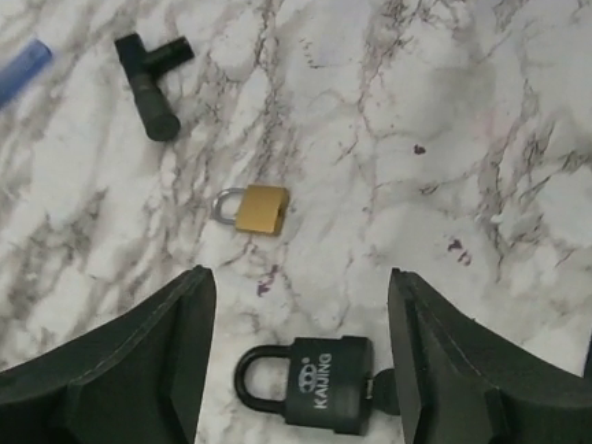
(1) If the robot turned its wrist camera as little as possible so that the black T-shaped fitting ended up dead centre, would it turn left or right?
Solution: Left
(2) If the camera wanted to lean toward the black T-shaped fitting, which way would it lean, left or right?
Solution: Left
